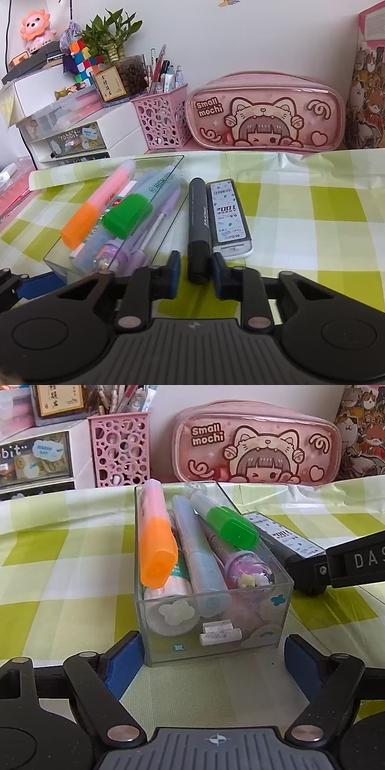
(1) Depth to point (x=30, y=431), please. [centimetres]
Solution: around 28.3 centimeters
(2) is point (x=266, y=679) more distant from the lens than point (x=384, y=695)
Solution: yes
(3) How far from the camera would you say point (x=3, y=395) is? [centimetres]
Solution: around 22.4 centimeters
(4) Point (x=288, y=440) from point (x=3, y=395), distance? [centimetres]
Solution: around 32.6 centimeters
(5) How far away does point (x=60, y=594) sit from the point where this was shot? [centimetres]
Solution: around 20.8 centimeters
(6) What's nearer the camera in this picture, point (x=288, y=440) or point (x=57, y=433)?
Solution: point (x=57, y=433)
